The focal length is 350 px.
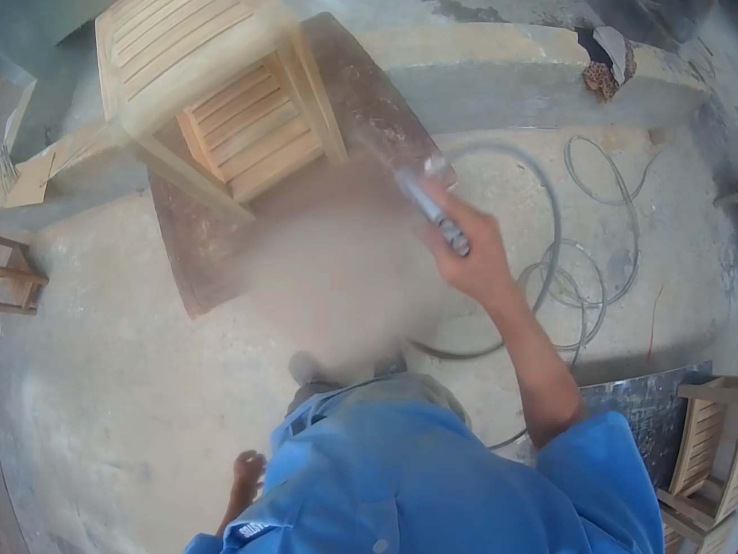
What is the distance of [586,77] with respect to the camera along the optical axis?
1062 millimetres

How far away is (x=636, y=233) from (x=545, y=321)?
2.307 feet

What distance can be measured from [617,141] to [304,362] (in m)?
1.962

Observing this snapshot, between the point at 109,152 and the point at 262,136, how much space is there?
105.5 centimetres

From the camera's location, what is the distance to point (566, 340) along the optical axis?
4.188 feet

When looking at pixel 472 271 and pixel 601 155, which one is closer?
pixel 472 271

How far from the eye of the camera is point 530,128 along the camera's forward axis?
149.6 centimetres

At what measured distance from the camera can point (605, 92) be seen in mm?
1108

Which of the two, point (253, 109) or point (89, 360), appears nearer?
point (253, 109)

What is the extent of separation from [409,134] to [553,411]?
69.4 centimetres

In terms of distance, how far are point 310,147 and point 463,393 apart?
1073 mm

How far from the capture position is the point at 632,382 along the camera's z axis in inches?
38.76

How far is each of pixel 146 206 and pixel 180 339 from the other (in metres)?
0.689

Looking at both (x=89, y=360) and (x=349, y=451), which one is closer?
(x=349, y=451)

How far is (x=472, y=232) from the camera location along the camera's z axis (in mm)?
325

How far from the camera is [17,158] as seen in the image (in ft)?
4.536

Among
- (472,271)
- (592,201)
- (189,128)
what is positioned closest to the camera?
(472,271)

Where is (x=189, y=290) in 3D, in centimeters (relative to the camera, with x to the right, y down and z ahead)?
(-43.8, 3.4, 77.4)

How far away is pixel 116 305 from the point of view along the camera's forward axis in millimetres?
1498

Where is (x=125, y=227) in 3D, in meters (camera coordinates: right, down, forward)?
(-1.255, -0.261, 1.472)

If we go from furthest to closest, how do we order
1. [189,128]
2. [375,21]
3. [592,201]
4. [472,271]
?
1. [375,21]
2. [592,201]
3. [189,128]
4. [472,271]

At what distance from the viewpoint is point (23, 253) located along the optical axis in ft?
5.192

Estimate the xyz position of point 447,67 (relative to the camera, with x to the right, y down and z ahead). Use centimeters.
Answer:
(30.5, -72.9, 104.5)
